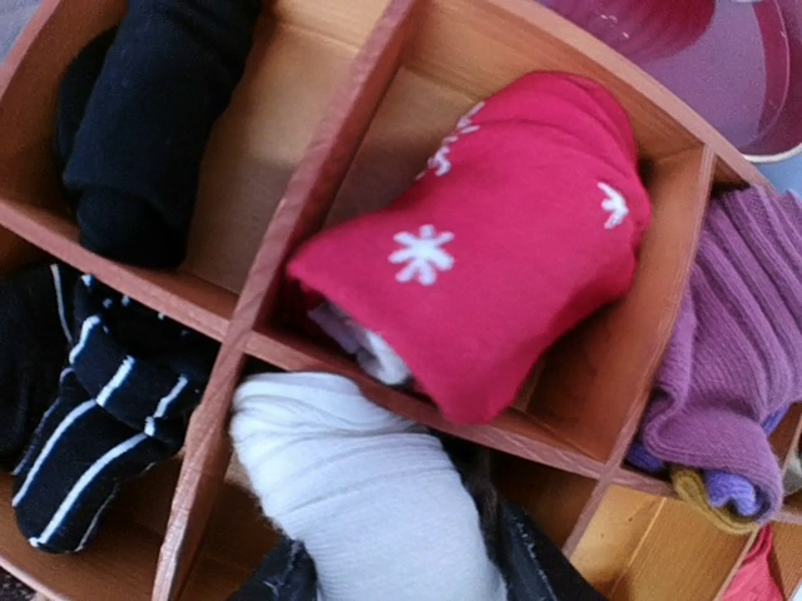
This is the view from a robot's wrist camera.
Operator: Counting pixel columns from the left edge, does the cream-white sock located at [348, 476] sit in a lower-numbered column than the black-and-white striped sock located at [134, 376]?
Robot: No.
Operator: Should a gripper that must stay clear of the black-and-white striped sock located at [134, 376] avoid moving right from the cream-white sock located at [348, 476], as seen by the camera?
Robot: No.
